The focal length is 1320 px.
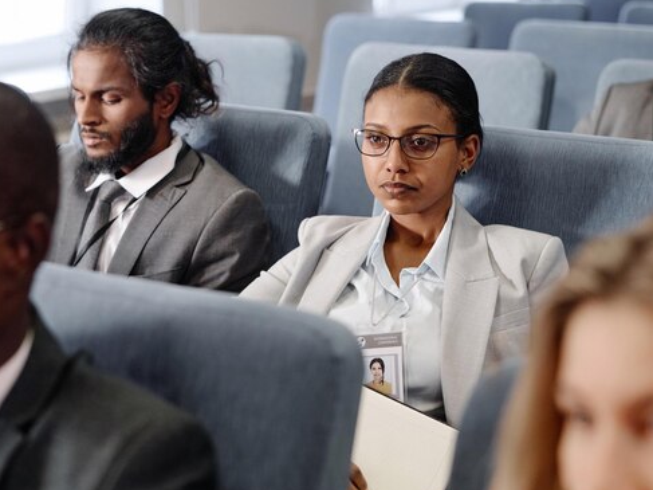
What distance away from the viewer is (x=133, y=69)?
2.77 meters

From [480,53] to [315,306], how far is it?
1.24m

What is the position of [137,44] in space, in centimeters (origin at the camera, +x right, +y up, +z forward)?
(-40, 42, 278)

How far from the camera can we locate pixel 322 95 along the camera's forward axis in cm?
417

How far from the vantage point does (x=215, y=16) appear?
17.3 feet

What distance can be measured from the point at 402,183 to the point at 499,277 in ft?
0.82

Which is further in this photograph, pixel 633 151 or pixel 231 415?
pixel 633 151

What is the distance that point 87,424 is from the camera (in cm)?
121

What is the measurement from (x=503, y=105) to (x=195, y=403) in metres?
2.11

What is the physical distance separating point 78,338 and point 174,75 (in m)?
1.54

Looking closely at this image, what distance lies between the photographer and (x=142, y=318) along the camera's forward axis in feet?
4.40

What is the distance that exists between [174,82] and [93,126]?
8.9 inches

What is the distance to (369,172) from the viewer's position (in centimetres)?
241

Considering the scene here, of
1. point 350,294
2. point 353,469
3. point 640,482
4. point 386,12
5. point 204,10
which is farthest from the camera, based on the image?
point 386,12

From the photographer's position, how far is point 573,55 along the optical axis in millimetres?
4100

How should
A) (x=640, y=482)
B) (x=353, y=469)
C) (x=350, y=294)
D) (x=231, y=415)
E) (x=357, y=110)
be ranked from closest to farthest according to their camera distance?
(x=640, y=482), (x=231, y=415), (x=353, y=469), (x=350, y=294), (x=357, y=110)

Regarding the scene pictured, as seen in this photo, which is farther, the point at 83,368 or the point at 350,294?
the point at 350,294

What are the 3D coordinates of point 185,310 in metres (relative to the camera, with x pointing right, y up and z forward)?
(-0.14, -0.07, 1.32)

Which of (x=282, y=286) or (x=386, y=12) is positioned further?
(x=386, y=12)

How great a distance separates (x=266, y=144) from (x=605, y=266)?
186 centimetres

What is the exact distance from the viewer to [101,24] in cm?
279

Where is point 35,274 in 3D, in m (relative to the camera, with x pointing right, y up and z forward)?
(-0.30, -0.03, 1.35)

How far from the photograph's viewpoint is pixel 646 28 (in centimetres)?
417
